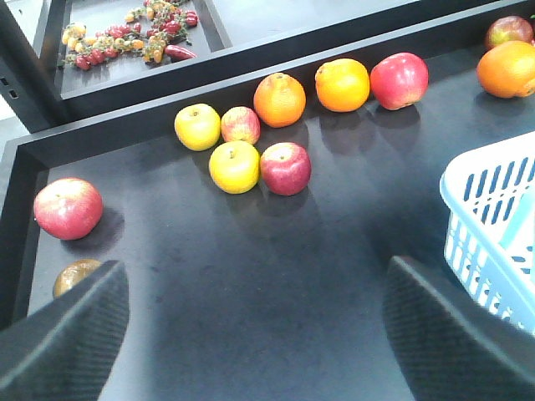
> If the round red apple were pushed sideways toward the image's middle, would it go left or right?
right
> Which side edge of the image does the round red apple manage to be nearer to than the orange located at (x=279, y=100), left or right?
left
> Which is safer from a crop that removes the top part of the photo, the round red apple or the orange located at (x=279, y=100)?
the round red apple
